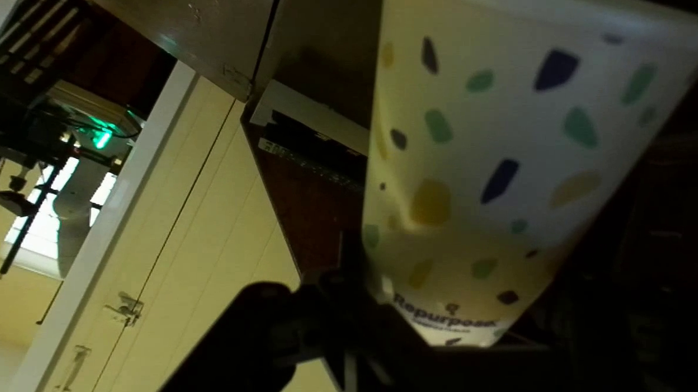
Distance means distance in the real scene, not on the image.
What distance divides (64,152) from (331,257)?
69.43 inches

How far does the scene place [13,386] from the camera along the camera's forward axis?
0.85 meters

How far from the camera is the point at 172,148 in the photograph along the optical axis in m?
0.95

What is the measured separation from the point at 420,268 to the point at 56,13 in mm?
1714

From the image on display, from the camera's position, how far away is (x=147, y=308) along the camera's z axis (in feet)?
3.01

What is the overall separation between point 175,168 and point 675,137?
90.5 cm

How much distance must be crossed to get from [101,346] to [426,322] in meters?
0.96

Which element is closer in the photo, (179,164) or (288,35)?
(288,35)

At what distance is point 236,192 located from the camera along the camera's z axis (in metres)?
0.98

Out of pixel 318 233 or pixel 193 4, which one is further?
pixel 318 233

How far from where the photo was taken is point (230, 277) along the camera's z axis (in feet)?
3.17

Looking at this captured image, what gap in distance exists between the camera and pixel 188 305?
941 mm

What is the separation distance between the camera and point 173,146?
0.95 m

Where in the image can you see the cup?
(488,157)

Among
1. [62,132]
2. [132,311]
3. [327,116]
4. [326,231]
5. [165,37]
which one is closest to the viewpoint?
[327,116]

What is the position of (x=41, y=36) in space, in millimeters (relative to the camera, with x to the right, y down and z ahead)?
(-988, -515, 1417)

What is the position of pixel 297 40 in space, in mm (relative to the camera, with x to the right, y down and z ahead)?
(-40, -119, 332)

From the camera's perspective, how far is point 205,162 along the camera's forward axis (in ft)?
3.16
